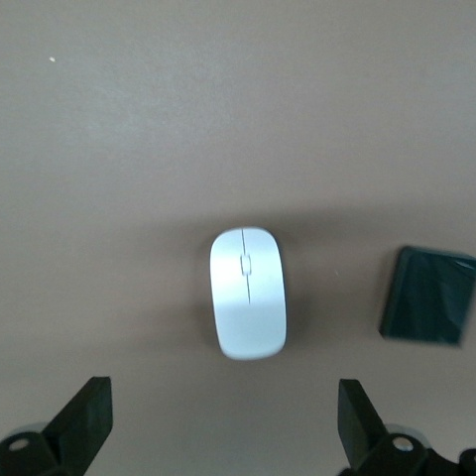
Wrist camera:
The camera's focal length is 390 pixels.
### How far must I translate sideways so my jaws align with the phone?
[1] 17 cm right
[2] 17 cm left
[1]

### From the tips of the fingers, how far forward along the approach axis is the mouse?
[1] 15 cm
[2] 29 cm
[1]

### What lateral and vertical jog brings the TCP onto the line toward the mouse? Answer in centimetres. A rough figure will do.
1 cm right and 1 cm up

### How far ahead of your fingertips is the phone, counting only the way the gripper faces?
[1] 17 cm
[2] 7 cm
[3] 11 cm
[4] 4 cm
[1]

